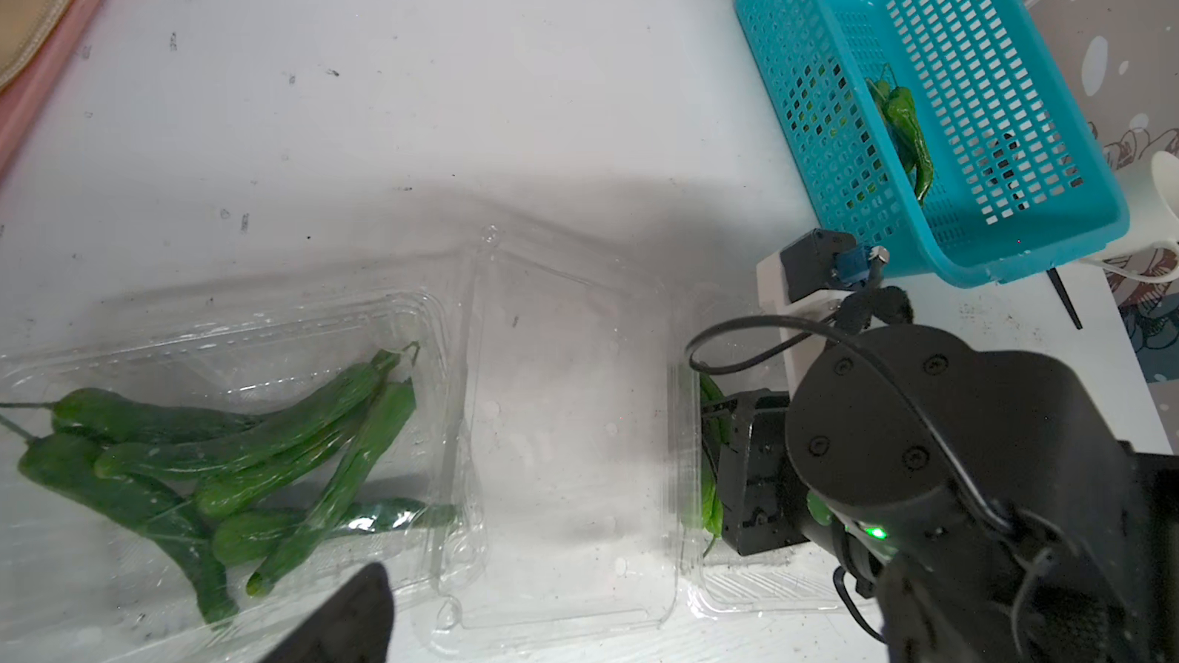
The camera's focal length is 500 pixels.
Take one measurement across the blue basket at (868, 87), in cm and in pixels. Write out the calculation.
Actual span ≈ 25.3 cm
Edge pixels: (783, 129), (1026, 10)
Apparent span = √((1026 - 783)² + (129 - 10)²) = 271 px
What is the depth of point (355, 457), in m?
0.24
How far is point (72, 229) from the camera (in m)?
0.25
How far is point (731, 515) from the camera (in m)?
0.24
